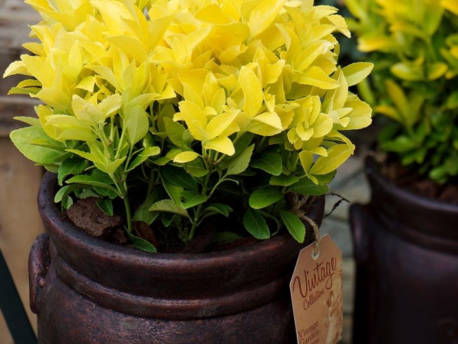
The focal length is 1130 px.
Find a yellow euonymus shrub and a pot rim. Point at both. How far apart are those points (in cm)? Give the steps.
Yellow euonymus shrub: at (188, 88), depth ≈ 81.1 cm
Pot rim: at (168, 269), depth ≈ 82.5 cm
Difference in the image plane ≈ 13.2 cm
Depth difference = 82.5 - 81.1 = 1.4 cm
Distance = √(difference in the image plane² + depth difference²) = √(13.2² + 1.4²) = 13.3 cm
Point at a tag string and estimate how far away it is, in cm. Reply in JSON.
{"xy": [302, 216], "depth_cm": 88.1}
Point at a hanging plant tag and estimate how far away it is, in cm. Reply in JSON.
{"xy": [317, 301], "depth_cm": 90.5}
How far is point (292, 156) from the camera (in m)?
0.860
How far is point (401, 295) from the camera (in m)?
1.351
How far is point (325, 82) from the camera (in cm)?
83.8
